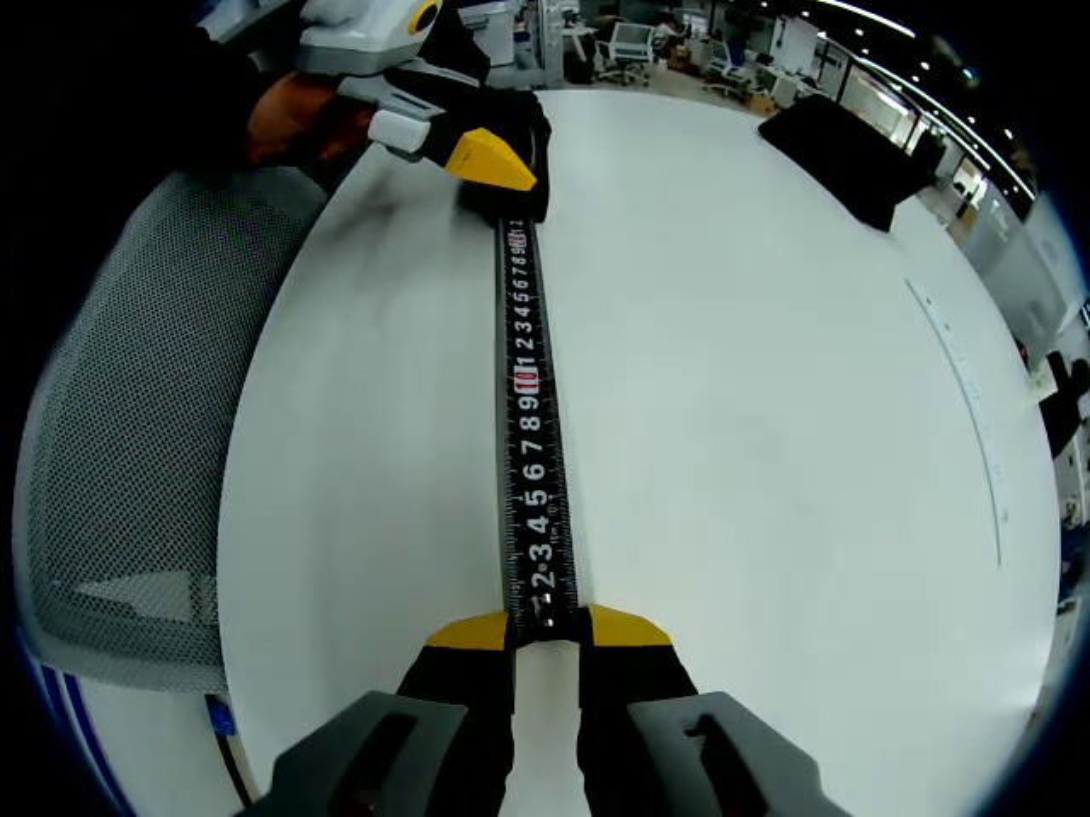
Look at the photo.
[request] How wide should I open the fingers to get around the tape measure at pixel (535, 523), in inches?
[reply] 0.9 in
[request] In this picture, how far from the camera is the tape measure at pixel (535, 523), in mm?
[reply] 119 mm
